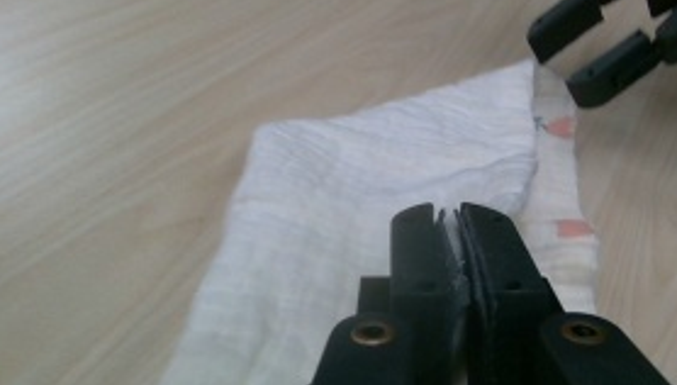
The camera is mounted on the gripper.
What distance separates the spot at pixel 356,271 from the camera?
Approximately 7.6 inches.
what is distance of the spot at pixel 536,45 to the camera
I'd say 11.0 inches.
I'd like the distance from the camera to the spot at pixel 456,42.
It's 12.2 inches away.
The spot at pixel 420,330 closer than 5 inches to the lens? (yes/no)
Yes.
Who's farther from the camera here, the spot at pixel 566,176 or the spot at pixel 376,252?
the spot at pixel 566,176
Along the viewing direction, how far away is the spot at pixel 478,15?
That's 13.2 inches.
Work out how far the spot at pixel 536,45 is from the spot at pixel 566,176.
Straight line: 3.2 inches.
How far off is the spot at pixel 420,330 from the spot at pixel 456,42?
I get 10.5 inches.
